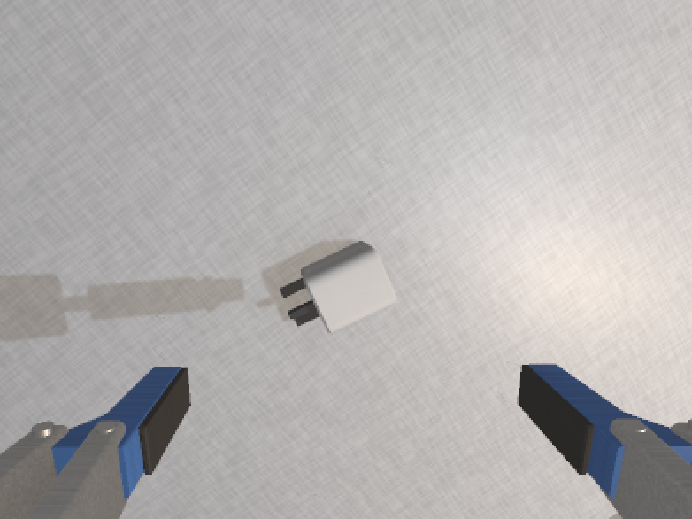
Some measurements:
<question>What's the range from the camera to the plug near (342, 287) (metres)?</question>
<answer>0.251 metres</answer>
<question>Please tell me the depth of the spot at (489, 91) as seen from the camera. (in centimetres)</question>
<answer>29.2 centimetres</answer>
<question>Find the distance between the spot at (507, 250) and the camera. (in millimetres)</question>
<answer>314 millimetres</answer>
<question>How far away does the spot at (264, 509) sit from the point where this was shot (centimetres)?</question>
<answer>31.7 centimetres</answer>
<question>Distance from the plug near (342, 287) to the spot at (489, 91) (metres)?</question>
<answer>0.162 metres</answer>
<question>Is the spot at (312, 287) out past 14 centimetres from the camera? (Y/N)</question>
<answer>Y</answer>
